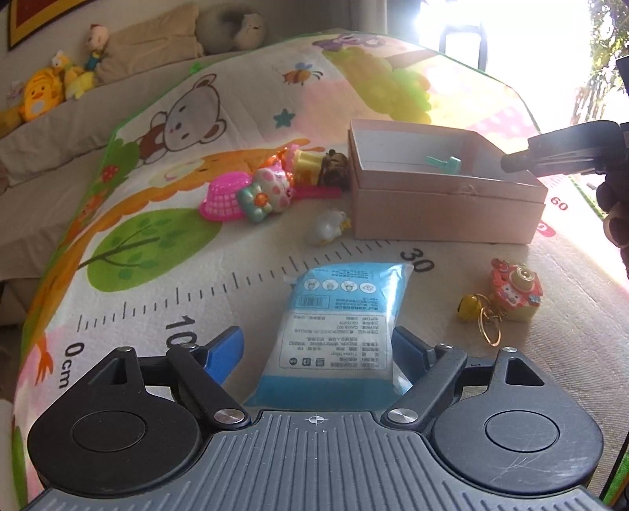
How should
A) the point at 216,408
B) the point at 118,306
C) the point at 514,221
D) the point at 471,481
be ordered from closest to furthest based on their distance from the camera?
the point at 471,481 → the point at 216,408 → the point at 118,306 → the point at 514,221

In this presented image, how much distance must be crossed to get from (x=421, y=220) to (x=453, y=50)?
132.65 inches

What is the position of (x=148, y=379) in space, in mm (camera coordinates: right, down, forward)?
(-54, 39, 79)

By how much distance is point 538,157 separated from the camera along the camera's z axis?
18.4 cm

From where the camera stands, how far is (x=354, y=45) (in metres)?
0.530

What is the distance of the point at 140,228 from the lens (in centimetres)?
30.0

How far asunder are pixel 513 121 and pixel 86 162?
1.295m

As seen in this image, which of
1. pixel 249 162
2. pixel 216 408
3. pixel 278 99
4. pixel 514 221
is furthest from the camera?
pixel 278 99

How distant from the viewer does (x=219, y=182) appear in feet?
1.003

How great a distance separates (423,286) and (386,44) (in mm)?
590

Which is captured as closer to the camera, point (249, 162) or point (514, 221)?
point (514, 221)

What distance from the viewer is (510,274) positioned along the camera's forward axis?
7.72 inches

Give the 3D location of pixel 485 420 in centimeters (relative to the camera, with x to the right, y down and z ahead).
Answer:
(3.9, 3.7, 5.2)

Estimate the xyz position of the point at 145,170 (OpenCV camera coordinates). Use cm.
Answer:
(-37.2, -19.3, 54.7)

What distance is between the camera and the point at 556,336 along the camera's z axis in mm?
170

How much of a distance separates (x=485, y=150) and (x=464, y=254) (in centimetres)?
19.0

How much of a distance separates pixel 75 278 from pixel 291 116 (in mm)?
474

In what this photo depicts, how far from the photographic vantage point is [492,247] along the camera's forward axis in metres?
0.258

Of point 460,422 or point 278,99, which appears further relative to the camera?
point 278,99

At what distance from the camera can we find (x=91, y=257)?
0.264 metres

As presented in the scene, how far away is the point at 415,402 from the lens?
0.064 meters

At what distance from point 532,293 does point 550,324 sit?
0.038 m
